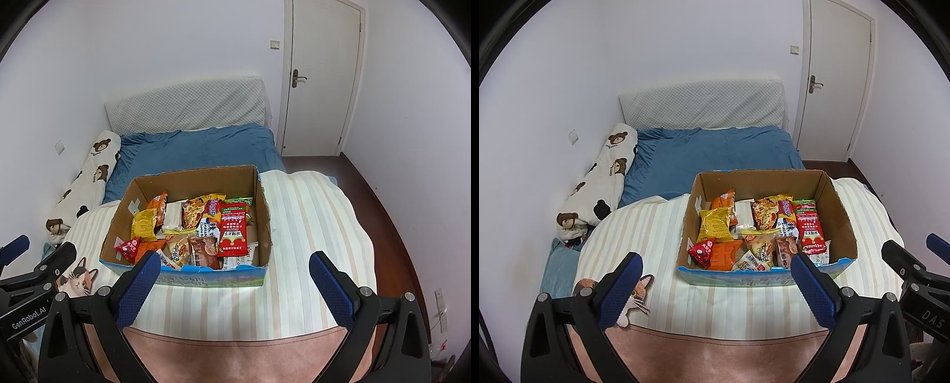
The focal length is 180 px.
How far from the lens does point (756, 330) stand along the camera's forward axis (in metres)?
0.282

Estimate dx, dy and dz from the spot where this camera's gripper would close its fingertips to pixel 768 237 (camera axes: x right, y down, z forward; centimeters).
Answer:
(11.0, 4.4, 22.9)

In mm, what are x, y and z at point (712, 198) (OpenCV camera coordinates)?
(-8, -3, 494)

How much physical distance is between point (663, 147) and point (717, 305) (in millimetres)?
1219

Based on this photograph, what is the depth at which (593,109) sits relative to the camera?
998 millimetres

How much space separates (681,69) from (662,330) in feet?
5.249

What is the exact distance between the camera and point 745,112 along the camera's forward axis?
1397 millimetres

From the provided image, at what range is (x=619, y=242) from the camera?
436mm

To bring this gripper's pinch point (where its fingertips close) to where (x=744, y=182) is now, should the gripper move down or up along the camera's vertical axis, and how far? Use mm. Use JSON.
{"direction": "up", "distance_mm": 78}

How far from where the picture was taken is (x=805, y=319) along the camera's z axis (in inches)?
11.04

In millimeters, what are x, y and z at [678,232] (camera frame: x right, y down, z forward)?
(-93, 84, 451)

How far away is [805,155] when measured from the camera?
195.7 centimetres

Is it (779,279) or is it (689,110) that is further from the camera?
(689,110)

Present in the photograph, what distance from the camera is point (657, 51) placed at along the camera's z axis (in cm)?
103.4

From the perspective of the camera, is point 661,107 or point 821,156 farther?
point 821,156

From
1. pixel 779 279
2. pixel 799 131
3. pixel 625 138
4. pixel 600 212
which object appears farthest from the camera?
pixel 799 131

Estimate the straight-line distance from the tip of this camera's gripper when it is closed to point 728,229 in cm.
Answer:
26.9

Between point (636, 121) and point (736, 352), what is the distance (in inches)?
68.55

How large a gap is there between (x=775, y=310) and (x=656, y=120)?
5.261 ft

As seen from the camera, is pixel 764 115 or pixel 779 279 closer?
pixel 779 279

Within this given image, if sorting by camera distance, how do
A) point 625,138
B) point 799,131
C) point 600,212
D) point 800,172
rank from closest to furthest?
point 800,172 → point 600,212 → point 625,138 → point 799,131

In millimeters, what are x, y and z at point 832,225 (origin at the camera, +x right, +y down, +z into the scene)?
(272, 61, 357)

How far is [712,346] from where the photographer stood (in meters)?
0.269

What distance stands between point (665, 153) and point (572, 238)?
85.3cm

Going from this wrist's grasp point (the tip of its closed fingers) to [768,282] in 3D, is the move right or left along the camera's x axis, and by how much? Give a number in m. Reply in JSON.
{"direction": "right", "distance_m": 0.104}

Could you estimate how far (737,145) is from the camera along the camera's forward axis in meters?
1.227

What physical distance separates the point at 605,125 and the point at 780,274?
1.529 m
